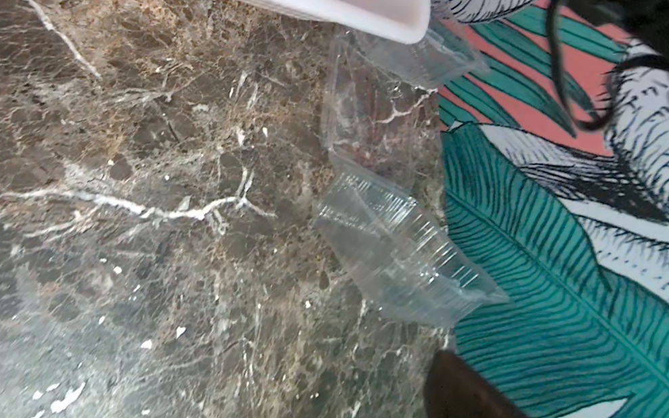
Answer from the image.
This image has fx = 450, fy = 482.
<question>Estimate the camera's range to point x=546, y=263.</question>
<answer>roughly 74.2 cm</answer>
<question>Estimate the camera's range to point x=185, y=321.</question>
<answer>roughly 33.0 cm</answer>
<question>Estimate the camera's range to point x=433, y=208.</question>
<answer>roughly 67.5 cm</answer>
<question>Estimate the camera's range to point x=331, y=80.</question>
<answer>roughly 47.0 cm</answer>
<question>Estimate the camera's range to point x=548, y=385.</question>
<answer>roughly 77.7 cm</answer>
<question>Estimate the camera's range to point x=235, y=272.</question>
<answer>roughly 37.0 cm</answer>
